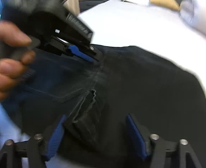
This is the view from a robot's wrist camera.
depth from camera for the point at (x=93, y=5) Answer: Depth: 134.0 cm.
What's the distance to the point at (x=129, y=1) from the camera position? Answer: Somewhere near 98.1 cm.
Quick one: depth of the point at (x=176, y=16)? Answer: The depth is 79.2 cm.
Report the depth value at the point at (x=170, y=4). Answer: The depth is 85.7 cm.
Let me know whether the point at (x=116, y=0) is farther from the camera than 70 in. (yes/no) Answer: No.
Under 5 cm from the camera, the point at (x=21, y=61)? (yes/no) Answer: No.
